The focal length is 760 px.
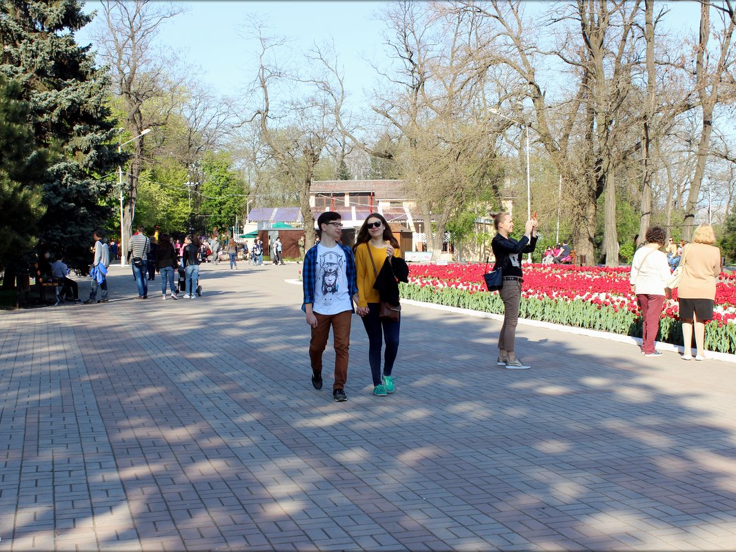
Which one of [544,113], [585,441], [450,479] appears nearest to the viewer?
[450,479]

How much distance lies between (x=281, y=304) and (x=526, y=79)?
14.8 m

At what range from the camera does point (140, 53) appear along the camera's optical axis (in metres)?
45.8

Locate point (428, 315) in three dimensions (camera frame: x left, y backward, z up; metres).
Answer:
(-1.27, -16.19, -0.84)

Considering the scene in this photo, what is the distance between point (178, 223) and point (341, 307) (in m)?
59.4

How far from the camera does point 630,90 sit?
86.2 ft

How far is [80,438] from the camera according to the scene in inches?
250

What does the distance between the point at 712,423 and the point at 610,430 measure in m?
1.01

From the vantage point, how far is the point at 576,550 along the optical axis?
4126 millimetres

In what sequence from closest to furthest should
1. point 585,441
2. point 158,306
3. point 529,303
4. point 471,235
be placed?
point 585,441, point 529,303, point 158,306, point 471,235

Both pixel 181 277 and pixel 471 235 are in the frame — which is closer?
pixel 181 277

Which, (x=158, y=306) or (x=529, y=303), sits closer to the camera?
(x=529, y=303)

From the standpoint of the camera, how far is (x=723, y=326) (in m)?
10.6

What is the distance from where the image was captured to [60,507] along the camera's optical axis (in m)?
4.73

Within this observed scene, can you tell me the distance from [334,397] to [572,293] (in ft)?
26.6

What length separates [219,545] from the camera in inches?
164

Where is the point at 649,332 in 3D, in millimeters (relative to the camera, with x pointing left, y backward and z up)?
(-3891, -10518, -777)

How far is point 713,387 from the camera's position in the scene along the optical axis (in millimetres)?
8448

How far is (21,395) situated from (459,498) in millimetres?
5294

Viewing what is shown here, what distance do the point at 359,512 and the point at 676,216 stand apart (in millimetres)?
72165

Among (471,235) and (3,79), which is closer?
(3,79)

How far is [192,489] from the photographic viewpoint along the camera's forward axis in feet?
16.6

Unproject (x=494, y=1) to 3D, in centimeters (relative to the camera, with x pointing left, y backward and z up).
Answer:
(-468, -2829, 1020)
